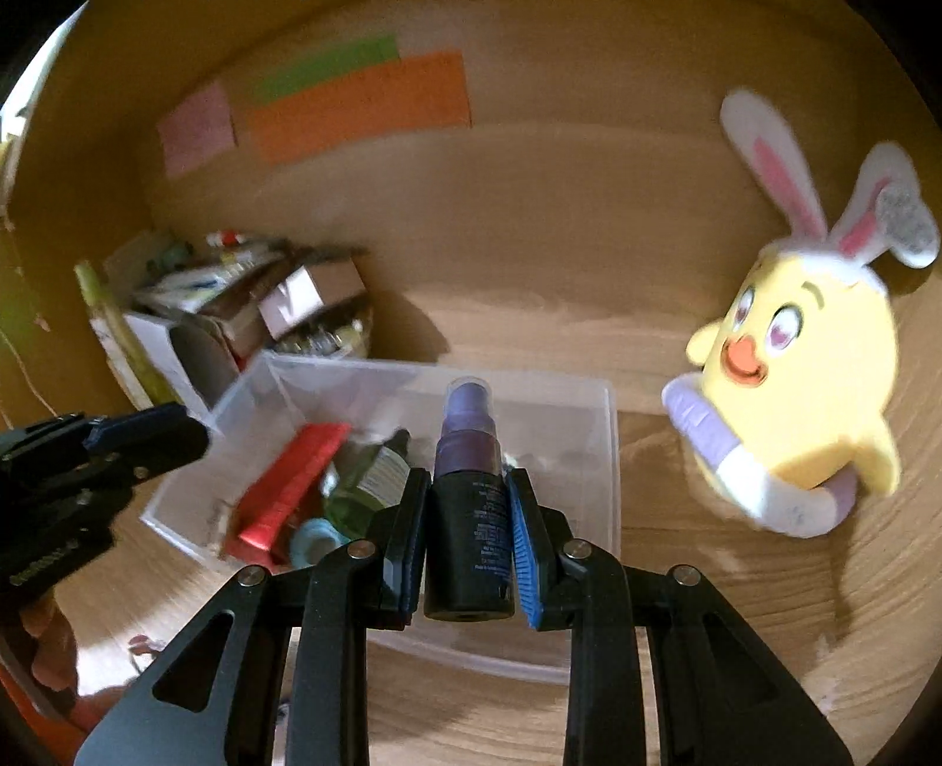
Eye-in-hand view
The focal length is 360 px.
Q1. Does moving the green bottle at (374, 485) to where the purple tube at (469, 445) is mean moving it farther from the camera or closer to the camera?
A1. closer

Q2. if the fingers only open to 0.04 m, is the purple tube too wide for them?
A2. nope

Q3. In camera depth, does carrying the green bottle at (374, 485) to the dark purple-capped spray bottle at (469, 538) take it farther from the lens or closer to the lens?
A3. closer

